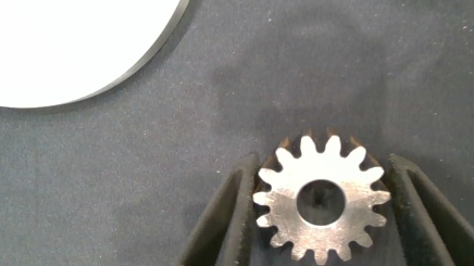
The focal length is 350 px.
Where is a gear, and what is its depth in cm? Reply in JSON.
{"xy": [321, 199], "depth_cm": 12.1}
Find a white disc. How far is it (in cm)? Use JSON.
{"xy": [40, 45], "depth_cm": 11.8}
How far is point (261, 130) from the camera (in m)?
0.127
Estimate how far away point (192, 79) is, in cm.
12.5
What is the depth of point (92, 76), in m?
0.121
